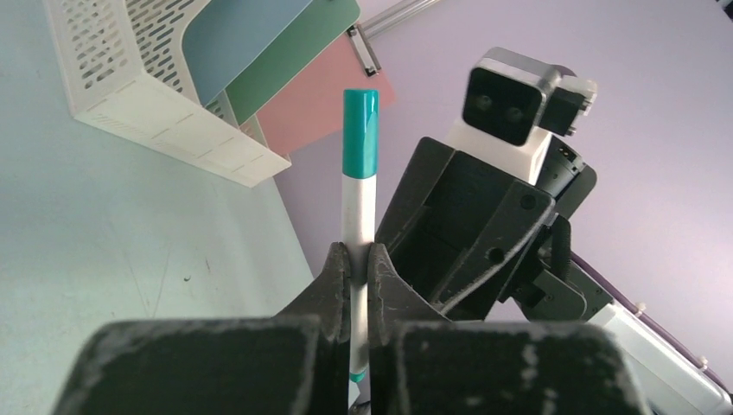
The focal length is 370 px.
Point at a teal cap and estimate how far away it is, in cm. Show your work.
Location: (360, 98)
Endpoints: (359, 178), (361, 90)
Size in pixels = √((361 - 359)² + (178 - 90)²) = 88 px
Real size ≈ 2.9 cm
Distance = focal length × real size / size in pixels = 370 × 2.9 / 88 = 12.2 cm
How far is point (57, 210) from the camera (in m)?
0.30
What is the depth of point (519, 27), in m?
0.78
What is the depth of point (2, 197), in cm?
26.8
